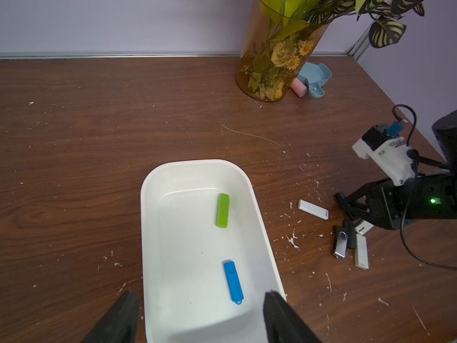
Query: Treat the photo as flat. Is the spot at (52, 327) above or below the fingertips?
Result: The spot at (52, 327) appears below the fingertips in the photo.
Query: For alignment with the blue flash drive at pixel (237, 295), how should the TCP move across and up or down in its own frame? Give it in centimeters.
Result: The in-plane displacement from the gripper axis to the blue flash drive at pixel (237, 295) amounts to 5.1 cm right and 17.5 cm down.
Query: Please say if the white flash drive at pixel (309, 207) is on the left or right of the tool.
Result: It's right for the white flash drive at pixel (309, 207).
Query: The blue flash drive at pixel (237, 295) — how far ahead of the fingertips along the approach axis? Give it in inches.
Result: About 4.6 in along the axis.
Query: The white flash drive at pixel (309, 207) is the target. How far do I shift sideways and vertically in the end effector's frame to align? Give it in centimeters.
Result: The alignment correction needed for the white flash drive at pixel (309, 207) in the gripper's own frame is 20.4 cm right and 11.8 cm down.
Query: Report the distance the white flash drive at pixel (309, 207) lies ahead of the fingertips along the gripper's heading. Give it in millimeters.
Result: I'd say 242 mm.
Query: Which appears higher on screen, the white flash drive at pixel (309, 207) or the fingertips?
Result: The white flash drive at pixel (309, 207) is higher in the photo.
